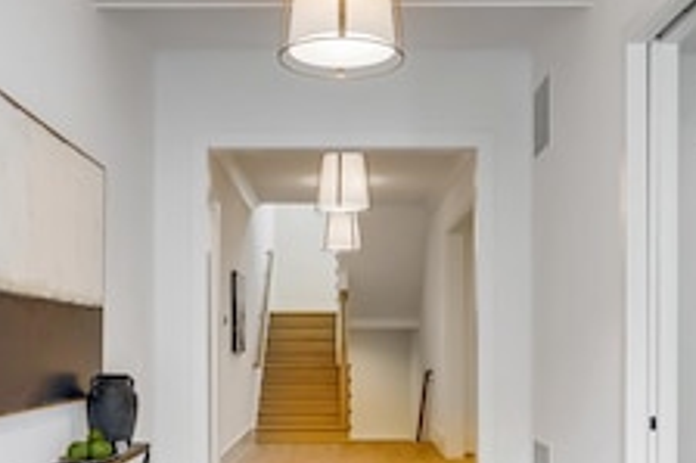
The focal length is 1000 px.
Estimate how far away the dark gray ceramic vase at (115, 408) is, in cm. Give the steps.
Edge pixels: (114, 372), (114, 444)
True size ≈ 26.4 cm
Size in the image = 444 - 372 = 72 px
Depth = focal length × true size / size in the image = 1000 × 26.4 / 72 = 366.7 cm
